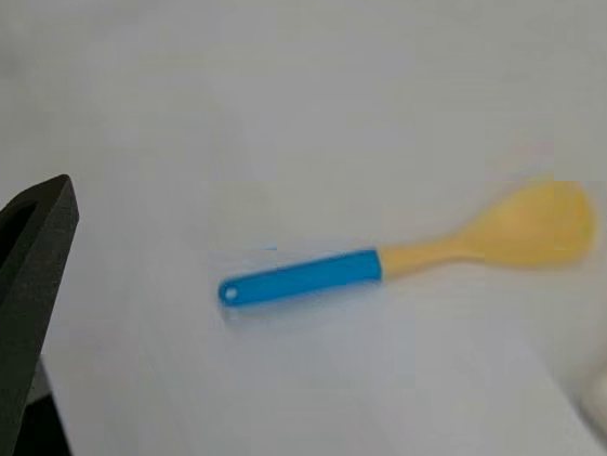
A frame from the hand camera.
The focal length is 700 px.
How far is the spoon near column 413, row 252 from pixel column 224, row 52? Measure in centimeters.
17.6 centimeters.
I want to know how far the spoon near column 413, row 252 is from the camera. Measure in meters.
0.364 meters.
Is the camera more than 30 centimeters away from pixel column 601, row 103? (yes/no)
Yes.
